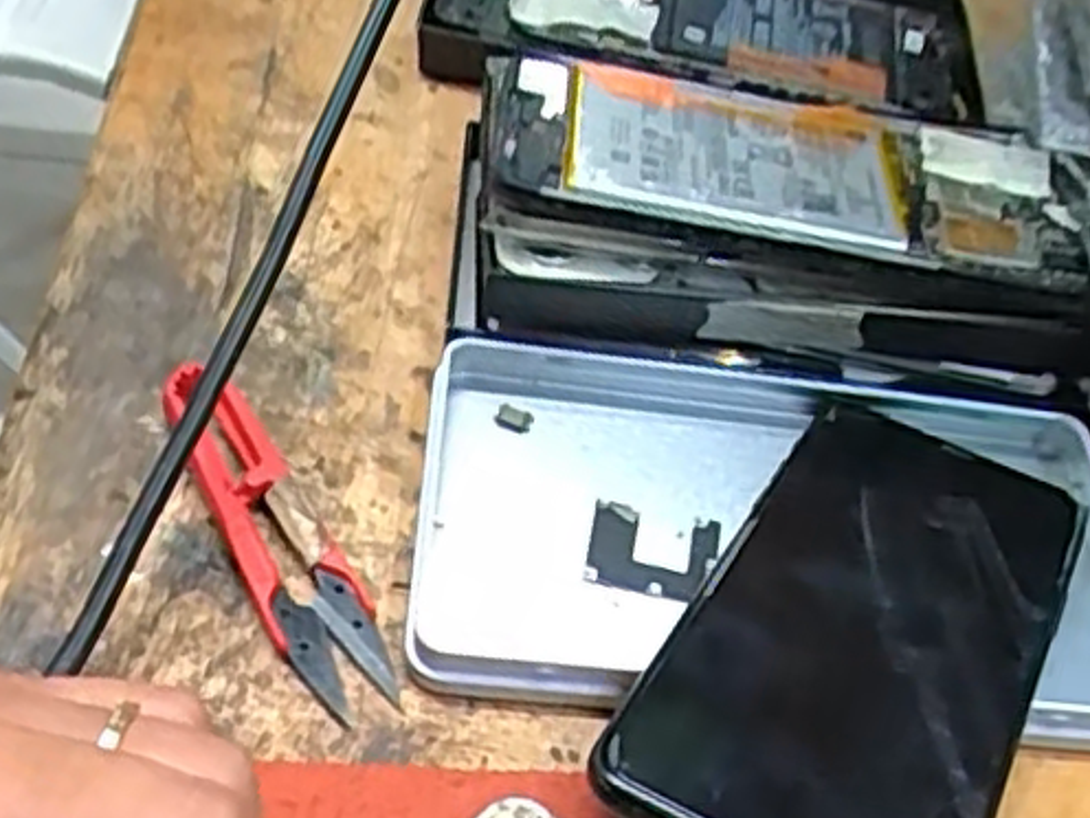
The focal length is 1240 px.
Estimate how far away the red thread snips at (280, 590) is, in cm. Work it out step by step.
Edges: (172, 372), (349, 726)
Actual size across the line of sight: about 9.3 cm
Size in the image = sqrt((349 - 172)^2 + (726 - 372)^2) = 396 px
Distance from the camera = focal length * actual size / size in the image = 1240 * 9.3 / 396 = 29.1 cm
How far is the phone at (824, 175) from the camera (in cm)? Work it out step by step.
Edges: (487, 120), (1080, 228)
Actual size across the line of sight: about 16.6 cm
Size in the image = sqrt((1080 - 487)^2 + (228 - 120)^2) = 603 px
Distance from the camera = focal length * actual size / size in the image = 1240 * 16.6 / 603 = 34.1 cm
